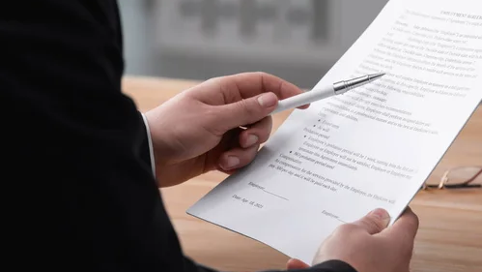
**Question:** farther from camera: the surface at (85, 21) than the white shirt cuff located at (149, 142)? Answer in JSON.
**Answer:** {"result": false}

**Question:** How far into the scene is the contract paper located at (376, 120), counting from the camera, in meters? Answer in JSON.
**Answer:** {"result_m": 0.951}

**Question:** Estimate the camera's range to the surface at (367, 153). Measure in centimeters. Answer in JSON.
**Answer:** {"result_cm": 93.0}

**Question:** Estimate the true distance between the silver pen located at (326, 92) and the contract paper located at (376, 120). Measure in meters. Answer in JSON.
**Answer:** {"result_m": 0.049}

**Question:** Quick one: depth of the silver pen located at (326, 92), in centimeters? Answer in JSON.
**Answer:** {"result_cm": 97.9}

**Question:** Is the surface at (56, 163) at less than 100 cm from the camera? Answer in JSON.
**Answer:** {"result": true}

